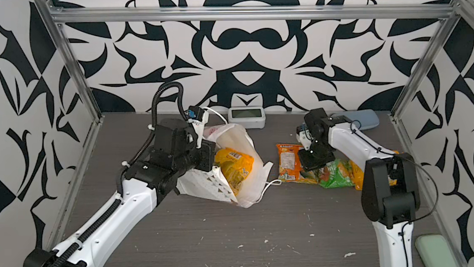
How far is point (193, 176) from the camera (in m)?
0.853
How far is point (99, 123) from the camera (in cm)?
124.3
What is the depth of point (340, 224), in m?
0.948
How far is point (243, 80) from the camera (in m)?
1.177
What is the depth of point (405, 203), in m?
0.626
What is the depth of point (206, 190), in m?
0.869
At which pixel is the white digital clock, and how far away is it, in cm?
(250, 115), 129.4 cm
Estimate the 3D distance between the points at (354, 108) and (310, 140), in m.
0.429
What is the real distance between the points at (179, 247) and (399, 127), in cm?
96.3
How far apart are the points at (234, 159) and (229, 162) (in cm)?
1.8
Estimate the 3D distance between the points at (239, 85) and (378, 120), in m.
0.532
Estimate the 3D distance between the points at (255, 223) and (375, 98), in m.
0.702
